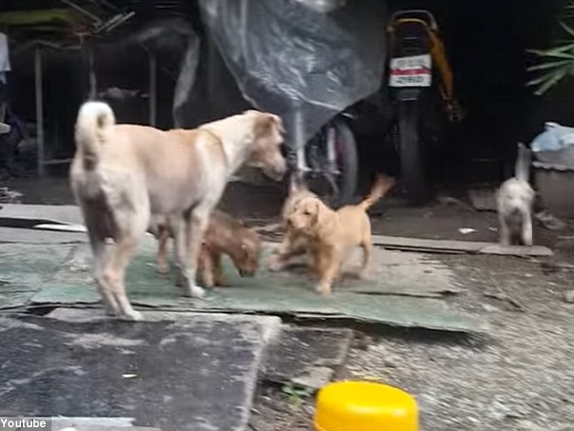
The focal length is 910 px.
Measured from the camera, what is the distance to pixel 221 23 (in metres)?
3.84

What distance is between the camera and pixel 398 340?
2639 mm

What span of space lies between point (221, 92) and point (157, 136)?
50.8 inches

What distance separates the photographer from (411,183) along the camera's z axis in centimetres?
443

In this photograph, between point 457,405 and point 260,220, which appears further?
point 260,220

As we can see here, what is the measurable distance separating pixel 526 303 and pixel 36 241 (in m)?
1.73

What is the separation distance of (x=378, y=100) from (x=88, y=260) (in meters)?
1.87

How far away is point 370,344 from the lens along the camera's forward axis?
2.60 meters

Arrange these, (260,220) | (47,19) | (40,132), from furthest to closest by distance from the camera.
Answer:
1. (260,220)
2. (40,132)
3. (47,19)

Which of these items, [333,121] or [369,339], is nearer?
[369,339]

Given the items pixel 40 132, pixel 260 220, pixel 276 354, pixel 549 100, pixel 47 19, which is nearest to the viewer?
pixel 47 19

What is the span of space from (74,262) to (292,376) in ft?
3.47

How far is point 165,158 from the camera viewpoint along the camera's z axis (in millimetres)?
2560

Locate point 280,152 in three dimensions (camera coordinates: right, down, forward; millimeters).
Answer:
(-23, -221, 3203)

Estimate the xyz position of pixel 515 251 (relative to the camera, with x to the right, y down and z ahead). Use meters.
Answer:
(0.92, 0.15, 3.70)

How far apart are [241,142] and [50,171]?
0.71 m

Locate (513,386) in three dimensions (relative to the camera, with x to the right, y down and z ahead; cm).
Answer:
(58, 44, 235)

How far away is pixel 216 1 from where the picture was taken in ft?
12.5

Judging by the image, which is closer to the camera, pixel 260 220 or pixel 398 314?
pixel 398 314

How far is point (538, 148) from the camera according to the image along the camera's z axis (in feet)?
14.4

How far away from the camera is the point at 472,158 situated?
4.94 meters

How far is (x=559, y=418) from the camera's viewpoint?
2.16m

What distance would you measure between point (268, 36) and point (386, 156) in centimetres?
85
